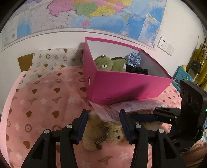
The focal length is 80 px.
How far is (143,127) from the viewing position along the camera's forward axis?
7.1 centimetres

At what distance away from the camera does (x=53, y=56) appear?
0.265 metres

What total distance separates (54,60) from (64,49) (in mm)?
65

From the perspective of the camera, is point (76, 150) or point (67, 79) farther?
point (67, 79)

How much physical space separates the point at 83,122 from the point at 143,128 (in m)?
0.070

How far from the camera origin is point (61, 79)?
22.8 centimetres

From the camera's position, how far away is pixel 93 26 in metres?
0.248

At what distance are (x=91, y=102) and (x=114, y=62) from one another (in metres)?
0.169

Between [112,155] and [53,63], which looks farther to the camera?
[53,63]

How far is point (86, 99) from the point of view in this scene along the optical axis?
0.202 metres

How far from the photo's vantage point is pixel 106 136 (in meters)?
0.126

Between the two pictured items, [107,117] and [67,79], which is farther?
[67,79]

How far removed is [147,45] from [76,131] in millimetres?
516

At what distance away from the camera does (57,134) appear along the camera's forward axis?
0.063m

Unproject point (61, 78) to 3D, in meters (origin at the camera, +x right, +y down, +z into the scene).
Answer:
(-0.136, -0.041, 0.232)

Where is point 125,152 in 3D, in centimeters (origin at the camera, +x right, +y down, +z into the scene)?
(4.6, 12.8, 12.6)

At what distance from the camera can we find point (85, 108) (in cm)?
18.3
